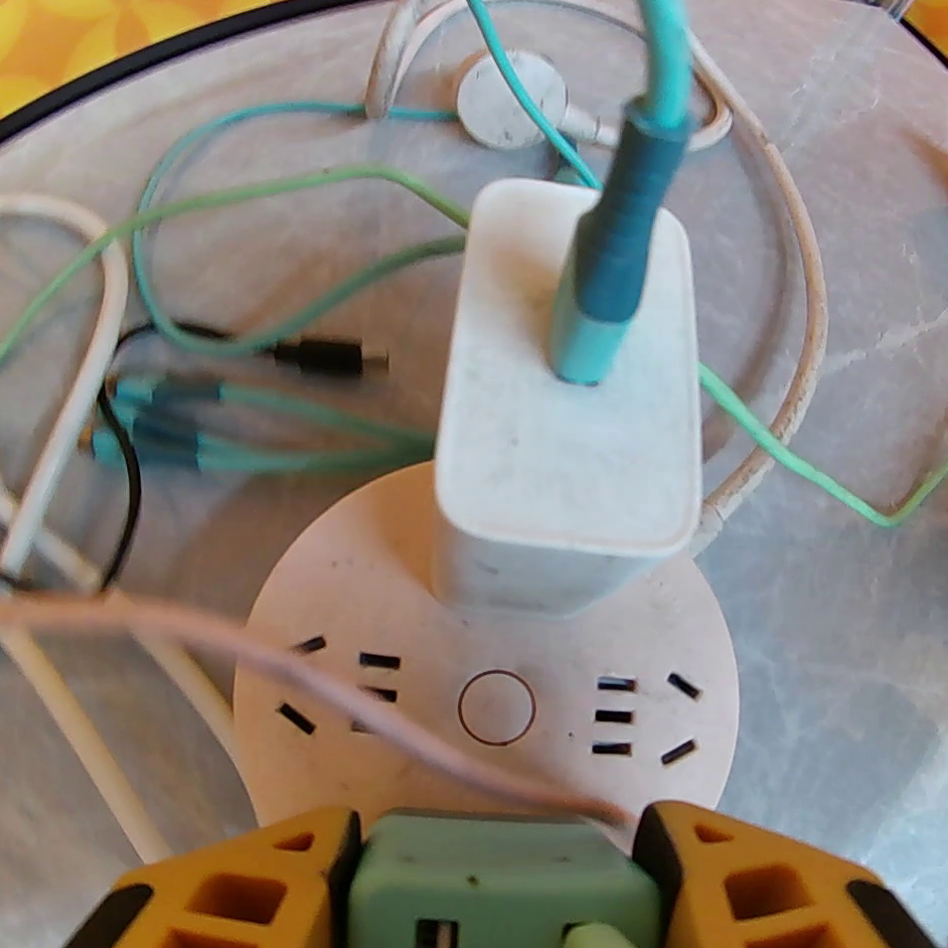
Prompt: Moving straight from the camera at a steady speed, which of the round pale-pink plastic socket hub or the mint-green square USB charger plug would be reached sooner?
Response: the mint-green square USB charger plug

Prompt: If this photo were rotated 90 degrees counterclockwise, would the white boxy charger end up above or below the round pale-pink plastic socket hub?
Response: above

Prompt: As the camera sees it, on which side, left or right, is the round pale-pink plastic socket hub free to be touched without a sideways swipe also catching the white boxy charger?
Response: left

